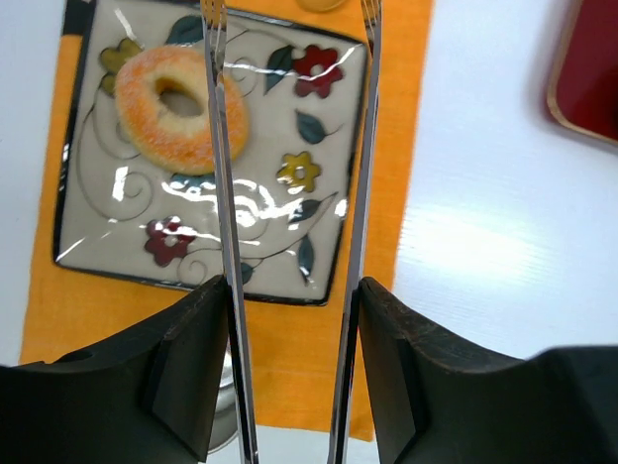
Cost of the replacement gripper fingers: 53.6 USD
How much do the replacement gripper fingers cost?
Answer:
The replacement gripper fingers cost 53.6 USD.
Work out how far the orange mat at (287, 353) is from the spot at pixel (134, 258). Round it.
Answer:
14 centimetres
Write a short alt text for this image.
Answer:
Gripper above a bagel on a floral plate
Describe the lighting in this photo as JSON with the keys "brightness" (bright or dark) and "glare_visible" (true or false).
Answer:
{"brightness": "bright", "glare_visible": true}
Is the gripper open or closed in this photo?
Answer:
The gripper is open, with a gap between its two fingers.
